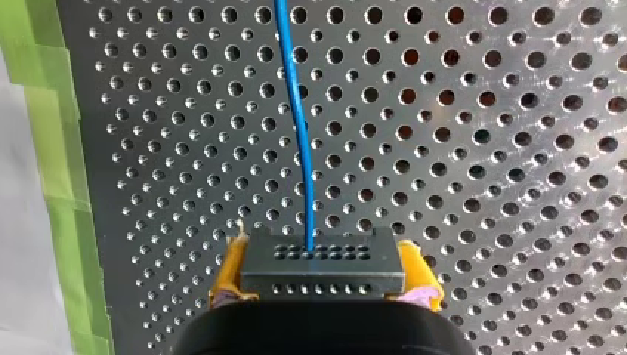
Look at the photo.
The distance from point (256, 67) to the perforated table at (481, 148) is 13.4 cm.
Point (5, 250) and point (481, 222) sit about 38.0 cm from each other.
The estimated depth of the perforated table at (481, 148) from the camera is 24.2 cm.
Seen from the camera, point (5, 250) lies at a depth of 37.9 cm.
